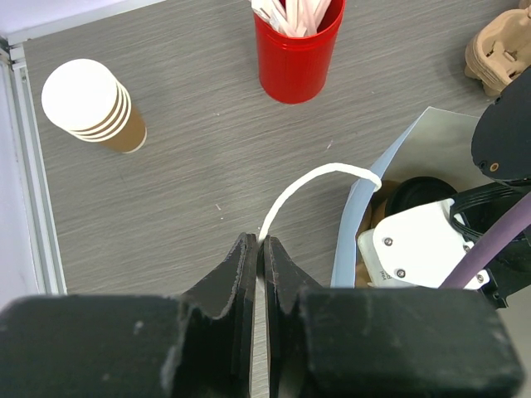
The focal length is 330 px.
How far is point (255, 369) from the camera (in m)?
0.44
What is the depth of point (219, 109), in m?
0.51
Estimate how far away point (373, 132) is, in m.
0.49
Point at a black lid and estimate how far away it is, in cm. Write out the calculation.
Position in the image: (419, 191)
Opposite edges: (387, 201), (446, 183)
Apparent size = √((446 − 387)² + (201 − 183)²) = 62 px
True size ≈ 6.3 cm
Depth = focal length × true size / apparent size = 330 × 6.3 / 62 = 33.5 cm
